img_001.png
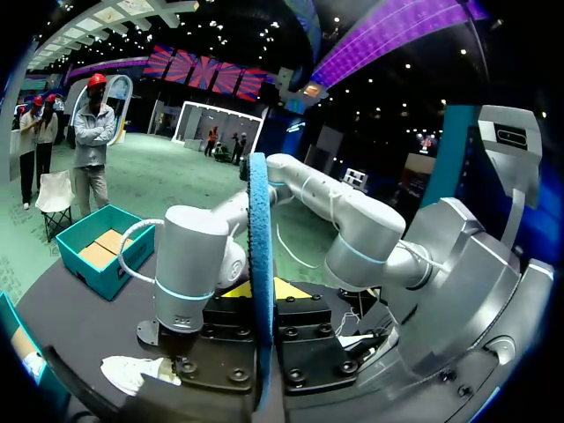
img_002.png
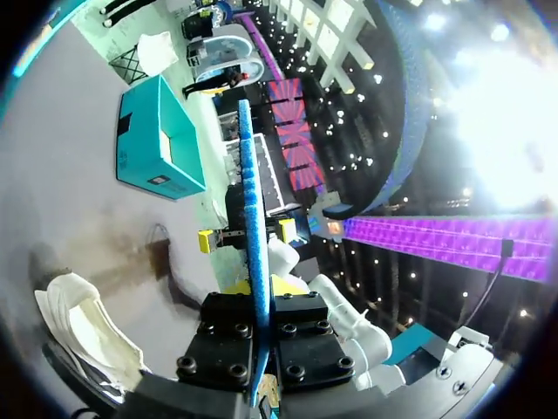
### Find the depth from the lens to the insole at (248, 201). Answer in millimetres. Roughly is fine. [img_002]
79 millimetres

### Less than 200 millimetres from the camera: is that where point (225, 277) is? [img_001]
No

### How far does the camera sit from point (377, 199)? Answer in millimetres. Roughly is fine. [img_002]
4699 millimetres

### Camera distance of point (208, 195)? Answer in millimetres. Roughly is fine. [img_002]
3979 millimetres

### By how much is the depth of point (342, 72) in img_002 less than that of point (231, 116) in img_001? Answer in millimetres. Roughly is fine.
1993 millimetres

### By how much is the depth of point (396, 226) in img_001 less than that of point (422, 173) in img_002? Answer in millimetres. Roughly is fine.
3038 millimetres

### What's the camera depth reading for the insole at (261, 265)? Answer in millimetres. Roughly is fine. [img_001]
71 millimetres

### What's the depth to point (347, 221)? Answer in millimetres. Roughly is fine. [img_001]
330 millimetres

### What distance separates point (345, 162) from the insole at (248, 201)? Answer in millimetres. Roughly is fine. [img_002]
6625 millimetres

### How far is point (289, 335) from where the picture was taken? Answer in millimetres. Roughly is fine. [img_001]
66 millimetres

